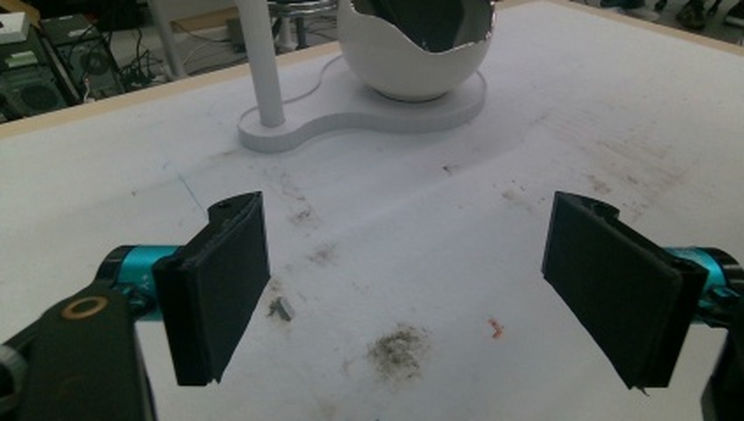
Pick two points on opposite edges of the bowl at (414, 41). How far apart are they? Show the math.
Physical size ≈ 11.9 cm
Opposite edges: (343, 50), (486, 50)
Size in the image = 486 - 343 = 143 px
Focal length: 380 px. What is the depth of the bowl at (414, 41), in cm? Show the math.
Distance = focal length · physical size / size in the image = 380 · 11.9 / 143 = 31.6 cm
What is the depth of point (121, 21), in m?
2.231
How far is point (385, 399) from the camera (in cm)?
17.0
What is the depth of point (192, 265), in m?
0.068
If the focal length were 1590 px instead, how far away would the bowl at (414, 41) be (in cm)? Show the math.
Distance = focal length · physical size / size in the image = 1590 · 11.9 / 143 = 132.3 cm
